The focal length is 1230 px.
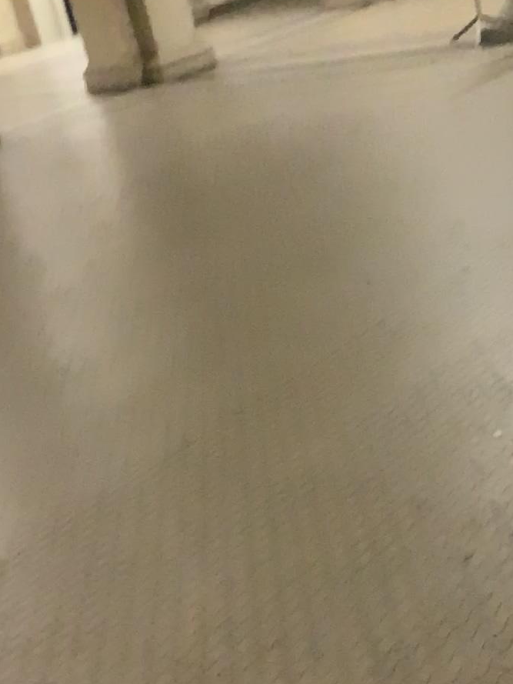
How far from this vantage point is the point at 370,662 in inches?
88.9

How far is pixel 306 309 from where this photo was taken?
14.0 feet

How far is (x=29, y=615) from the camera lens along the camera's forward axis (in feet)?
8.94

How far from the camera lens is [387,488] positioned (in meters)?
2.87

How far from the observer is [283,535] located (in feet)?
9.15

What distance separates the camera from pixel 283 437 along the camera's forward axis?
130 inches

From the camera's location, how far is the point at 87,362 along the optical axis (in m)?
4.31

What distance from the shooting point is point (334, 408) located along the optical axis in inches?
134
